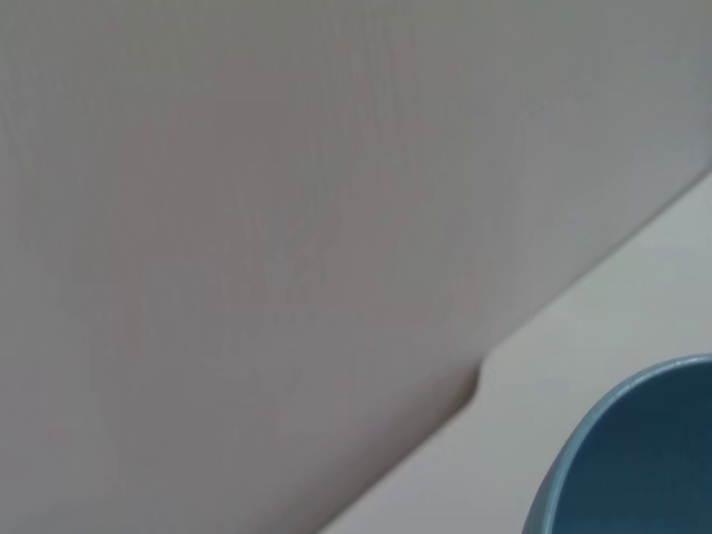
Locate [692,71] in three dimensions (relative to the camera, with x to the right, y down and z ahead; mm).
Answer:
(290, -168, 578)

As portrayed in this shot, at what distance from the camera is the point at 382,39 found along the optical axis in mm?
339

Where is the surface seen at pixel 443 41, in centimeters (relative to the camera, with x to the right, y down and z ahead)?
(5.1, -12.4, 36.8)

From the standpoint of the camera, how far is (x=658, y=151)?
57.8cm

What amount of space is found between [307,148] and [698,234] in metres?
0.40

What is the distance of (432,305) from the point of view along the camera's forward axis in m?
0.43

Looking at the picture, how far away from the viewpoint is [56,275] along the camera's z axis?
26.4 cm

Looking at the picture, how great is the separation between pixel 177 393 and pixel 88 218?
9.4 centimetres

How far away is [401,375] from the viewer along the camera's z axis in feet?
1.39

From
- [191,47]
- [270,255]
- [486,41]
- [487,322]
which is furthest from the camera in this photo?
[487,322]

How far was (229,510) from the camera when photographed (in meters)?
0.36

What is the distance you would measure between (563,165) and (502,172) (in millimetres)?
72

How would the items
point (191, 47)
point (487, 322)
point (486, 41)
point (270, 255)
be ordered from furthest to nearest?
point (487, 322)
point (486, 41)
point (270, 255)
point (191, 47)

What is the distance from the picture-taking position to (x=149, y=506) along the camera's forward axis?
0.32 m

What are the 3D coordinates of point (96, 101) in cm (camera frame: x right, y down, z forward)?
(-9.4, -6.3, 25.6)

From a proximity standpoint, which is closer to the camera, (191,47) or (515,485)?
(191,47)

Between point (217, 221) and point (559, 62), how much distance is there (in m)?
0.27

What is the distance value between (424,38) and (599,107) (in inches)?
7.78

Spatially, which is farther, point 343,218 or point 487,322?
point 487,322

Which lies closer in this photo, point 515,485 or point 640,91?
point 515,485

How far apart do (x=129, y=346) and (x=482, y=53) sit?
9.96 inches

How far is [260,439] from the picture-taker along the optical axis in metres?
0.36

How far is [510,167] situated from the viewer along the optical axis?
442mm
